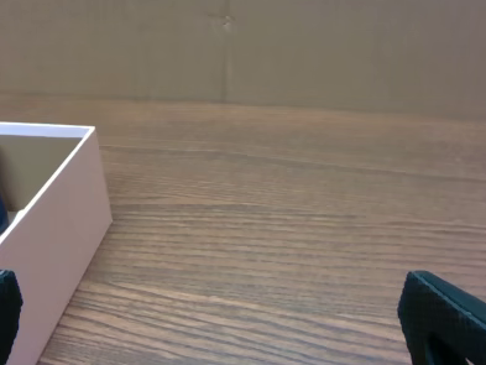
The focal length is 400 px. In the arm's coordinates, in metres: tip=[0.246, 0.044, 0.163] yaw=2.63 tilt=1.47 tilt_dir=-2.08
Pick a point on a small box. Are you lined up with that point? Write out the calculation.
Small box: pixel (43, 156)
Where the gripper would land if it went straight down: below the image
Error right in the image ≈ -0.151 m
Error up in the image ≈ 0.247 m
Image right, in the arm's axes = (cos(yaw), sin(yaw)) = (cos(2.63), sin(2.63)) = (-0.872, 0.490)
Image up, in the arm's axes = (-sin(yaw), cos(yaw)) = (-0.490, -0.872)
Move = error right * image right + error up * image up = -0.151 * (-0.872, 0.490) + 0.247 * (-0.490, -0.872) = (0.011, -0.289) m
New position = tip + move = (0.246, 0.044) + (0.011, -0.289) = (0.257, -0.245) m
Distance to move = sqrt(0.011^2 + (-0.289)^2) = 0.289 m
Lined up (within 0.02 m)? 0.289 >= 0.02, so no
